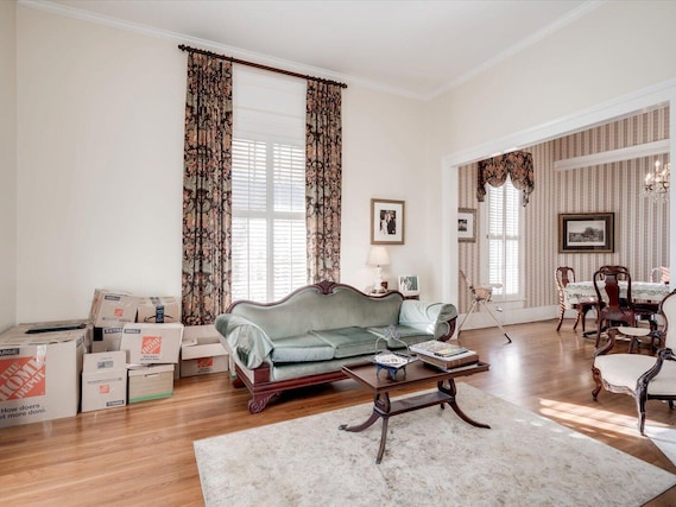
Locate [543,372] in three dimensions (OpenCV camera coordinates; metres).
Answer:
(2.37, 1.37, 4.31)

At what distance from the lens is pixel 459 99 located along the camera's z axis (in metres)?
5.47

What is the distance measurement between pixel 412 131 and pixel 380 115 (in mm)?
642

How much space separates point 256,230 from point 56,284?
215 cm

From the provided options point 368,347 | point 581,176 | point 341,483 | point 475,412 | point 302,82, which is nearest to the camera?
point 341,483

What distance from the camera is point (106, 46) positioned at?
4103 millimetres

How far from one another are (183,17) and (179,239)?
2.41m

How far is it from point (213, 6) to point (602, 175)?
305 inches

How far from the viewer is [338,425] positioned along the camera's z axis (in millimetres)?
2983

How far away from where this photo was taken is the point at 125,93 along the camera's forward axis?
4184mm

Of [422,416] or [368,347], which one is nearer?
[422,416]

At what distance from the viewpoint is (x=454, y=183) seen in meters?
5.81

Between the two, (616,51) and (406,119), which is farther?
(406,119)

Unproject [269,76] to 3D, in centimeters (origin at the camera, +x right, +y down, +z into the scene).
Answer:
(-90, -231, 492)

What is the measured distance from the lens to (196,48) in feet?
14.7

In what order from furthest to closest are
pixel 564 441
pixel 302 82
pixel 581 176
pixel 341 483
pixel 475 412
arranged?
pixel 581 176, pixel 302 82, pixel 475 412, pixel 564 441, pixel 341 483

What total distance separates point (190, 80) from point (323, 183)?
199 cm

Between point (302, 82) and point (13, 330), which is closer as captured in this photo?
point (13, 330)

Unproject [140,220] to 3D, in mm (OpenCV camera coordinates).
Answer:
(-2211, -373, 4248)

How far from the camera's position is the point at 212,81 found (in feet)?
14.8

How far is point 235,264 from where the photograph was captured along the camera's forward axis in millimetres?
4714

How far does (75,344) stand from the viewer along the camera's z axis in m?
3.18

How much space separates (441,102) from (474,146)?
3.57ft
